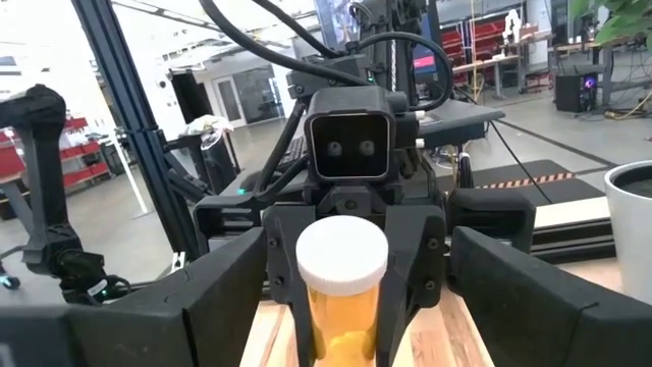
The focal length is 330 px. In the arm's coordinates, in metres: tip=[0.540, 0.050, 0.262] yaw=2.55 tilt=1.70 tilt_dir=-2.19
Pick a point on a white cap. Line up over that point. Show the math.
White cap: at (342, 248)
Where the gripper would land: (382, 332)
Offset right in the image ≈ -0.007 m
Offset up in the image ≈ -0.005 m (as if seen from straight overhead; perspective puts the point's pixel above the landing spot)
Image right, in the arm's axes = (cos(yaw), sin(yaw)) = (cos(2.55), sin(2.55)) = (-0.830, 0.558)
Image up, in the arm's axes = (-sin(yaw), cos(yaw)) = (-0.558, -0.830)
Move = offset right * image right + offset up * image up = -0.007 * (-0.830, 0.558) + (-0.005) * (-0.558, -0.830) = (0.009, 0.000) m
Target = tip + move = (0.540, 0.050) + (0.009, 0.000) = (0.549, 0.050) m
Distance to move = sqrt(0.009^2 + 0.000^2) = 0.009 m
Lined up before moving (within 0.02 m)? 0.009 < 0.02, so yes
